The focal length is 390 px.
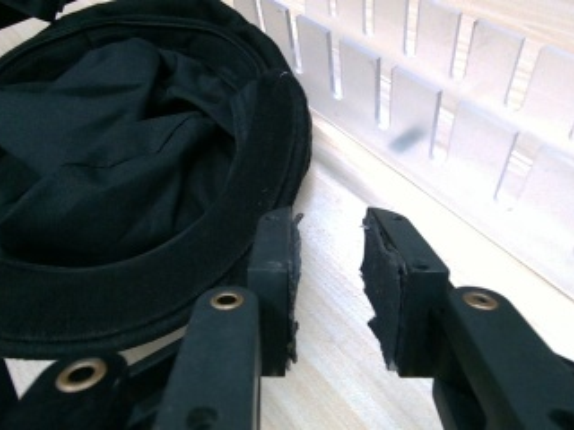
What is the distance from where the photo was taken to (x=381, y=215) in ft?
0.33

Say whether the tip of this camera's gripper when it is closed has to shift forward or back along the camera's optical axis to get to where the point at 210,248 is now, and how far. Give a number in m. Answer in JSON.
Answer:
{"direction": "forward", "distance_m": 0.060}

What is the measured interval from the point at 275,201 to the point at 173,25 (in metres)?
0.17

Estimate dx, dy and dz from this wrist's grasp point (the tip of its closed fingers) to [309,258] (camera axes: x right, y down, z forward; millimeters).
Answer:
(1, 17, 95)

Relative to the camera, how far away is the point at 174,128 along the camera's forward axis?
0.21m

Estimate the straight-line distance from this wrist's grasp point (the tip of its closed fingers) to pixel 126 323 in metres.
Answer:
0.08

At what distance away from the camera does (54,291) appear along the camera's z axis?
0.16 m

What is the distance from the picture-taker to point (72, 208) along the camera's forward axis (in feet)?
0.59

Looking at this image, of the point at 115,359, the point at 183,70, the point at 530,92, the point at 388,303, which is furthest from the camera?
the point at 183,70

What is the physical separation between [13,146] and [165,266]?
113 millimetres

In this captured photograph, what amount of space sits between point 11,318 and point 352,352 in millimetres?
136

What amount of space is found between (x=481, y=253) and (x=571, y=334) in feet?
0.17

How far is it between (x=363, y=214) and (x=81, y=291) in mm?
145

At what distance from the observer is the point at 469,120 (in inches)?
6.75

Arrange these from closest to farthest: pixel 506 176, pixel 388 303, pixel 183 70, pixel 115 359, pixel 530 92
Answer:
pixel 115 359, pixel 388 303, pixel 506 176, pixel 530 92, pixel 183 70

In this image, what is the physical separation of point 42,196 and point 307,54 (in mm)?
167

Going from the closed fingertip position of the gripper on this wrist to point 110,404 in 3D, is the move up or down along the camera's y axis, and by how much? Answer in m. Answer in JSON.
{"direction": "down", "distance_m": 0.020}

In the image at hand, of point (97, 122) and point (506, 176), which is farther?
point (97, 122)

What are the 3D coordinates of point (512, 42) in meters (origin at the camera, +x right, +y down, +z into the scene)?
(0.116, -0.089, 0.197)

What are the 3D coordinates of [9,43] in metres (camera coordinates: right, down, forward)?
(-0.270, -0.167, 0.383)

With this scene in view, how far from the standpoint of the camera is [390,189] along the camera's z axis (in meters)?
0.23

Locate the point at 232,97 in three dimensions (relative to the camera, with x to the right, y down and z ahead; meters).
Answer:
(-0.034, -0.073, 0.243)

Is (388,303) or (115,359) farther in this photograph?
(388,303)

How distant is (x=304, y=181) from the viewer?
23.9 cm

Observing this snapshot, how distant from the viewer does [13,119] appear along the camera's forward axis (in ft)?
0.70

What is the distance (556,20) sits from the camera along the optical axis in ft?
1.06
